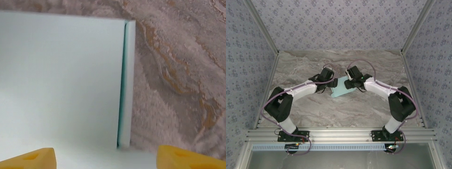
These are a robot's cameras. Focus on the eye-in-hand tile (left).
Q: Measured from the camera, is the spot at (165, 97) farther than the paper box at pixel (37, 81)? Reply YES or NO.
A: YES
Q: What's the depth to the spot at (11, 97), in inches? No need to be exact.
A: 5
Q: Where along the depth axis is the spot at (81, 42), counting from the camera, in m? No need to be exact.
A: 0.14
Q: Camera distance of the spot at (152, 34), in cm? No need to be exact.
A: 19
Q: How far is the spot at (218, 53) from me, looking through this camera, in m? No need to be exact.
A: 0.19
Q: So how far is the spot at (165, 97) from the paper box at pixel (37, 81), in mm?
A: 120
